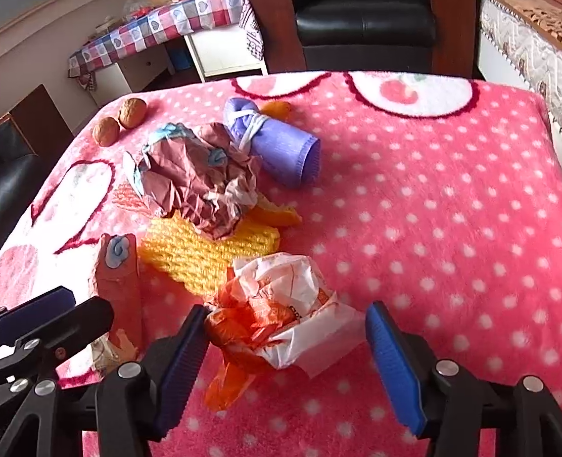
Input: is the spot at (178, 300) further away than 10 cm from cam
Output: Yes
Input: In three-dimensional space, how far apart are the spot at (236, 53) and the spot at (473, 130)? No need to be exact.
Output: Just about 139 cm.
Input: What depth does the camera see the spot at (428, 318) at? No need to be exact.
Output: The camera is 13 cm from the spot at (428, 318).
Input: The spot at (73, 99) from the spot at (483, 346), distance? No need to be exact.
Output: Around 219 cm, point to point.
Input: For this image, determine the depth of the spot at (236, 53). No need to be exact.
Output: I'd estimate 130 cm.
